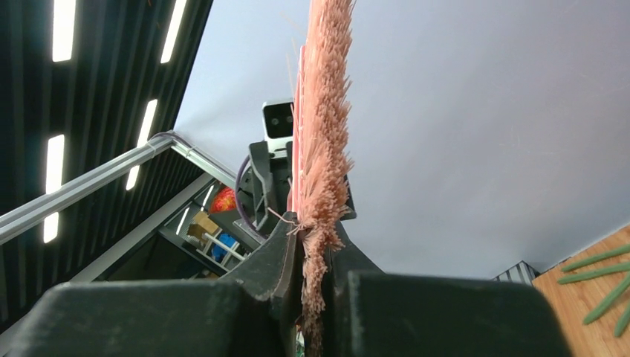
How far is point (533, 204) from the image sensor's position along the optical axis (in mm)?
691

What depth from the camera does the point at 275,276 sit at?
2.93 inches

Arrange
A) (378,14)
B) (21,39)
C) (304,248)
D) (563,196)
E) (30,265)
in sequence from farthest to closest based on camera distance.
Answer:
(30,265), (21,39), (563,196), (378,14), (304,248)

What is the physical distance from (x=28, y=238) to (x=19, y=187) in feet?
2.184

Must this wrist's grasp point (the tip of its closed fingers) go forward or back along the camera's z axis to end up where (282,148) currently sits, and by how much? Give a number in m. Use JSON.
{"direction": "forward", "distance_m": 0.227}

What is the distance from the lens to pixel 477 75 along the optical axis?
2.020 ft

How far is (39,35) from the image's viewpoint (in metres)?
1.547

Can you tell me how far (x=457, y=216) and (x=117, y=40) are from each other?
2.097m

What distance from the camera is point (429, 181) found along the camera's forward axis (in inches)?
29.34

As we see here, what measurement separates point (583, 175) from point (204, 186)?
12.196ft

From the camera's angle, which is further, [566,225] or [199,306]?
[566,225]

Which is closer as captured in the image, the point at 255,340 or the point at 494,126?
the point at 255,340

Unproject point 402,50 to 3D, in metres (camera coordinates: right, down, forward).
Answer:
(0.182, -0.254, 0.638)

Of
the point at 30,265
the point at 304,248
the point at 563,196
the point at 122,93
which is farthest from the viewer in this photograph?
the point at 30,265

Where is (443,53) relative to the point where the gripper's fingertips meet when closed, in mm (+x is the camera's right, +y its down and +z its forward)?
(262, -259, 468)

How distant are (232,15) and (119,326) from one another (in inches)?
29.45

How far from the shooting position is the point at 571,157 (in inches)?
24.56

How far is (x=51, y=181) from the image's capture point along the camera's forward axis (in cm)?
205.6

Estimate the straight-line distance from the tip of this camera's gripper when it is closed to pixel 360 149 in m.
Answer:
0.634

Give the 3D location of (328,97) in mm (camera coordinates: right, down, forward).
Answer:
(5, -26, 102)

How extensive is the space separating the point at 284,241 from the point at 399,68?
634 mm

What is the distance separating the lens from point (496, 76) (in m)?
0.606

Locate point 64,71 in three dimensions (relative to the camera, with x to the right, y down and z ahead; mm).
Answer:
(-1350, -572, 1719)

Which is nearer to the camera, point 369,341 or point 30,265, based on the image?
point 369,341

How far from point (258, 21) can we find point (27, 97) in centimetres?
181.9

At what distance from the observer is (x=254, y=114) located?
765 mm

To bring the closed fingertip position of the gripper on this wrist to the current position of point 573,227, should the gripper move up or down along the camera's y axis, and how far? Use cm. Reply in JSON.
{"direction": "down", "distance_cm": 9.3}
